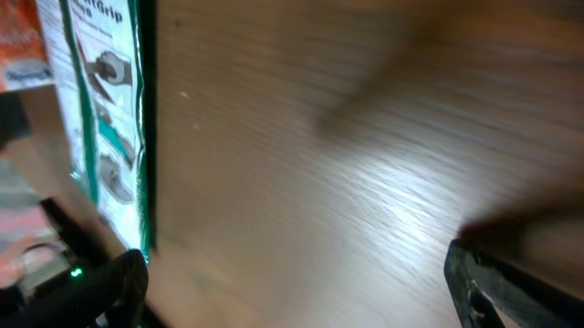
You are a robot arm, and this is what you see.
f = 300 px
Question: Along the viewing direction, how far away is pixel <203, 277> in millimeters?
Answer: 239mm

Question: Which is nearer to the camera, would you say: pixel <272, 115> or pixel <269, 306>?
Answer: pixel <272, 115>

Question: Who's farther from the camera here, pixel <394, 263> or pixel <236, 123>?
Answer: pixel <236, 123>

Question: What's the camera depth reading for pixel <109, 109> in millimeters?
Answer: 196mm

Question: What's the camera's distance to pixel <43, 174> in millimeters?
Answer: 501mm

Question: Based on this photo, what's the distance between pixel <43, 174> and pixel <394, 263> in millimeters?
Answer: 602mm

